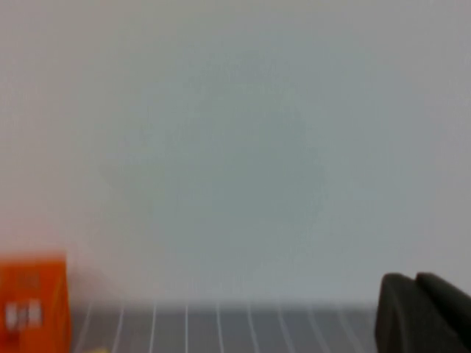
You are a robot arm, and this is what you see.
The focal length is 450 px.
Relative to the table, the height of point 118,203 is 16.4 cm.
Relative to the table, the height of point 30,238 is 10.8 cm.
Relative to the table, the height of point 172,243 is 10.1 cm.
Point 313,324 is 0.0 cm above the table.
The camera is 41.9 cm above the table.
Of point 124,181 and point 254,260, point 254,260 is lower.
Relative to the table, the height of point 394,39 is 39.7 cm.
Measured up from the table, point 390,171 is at 22.2 cm.
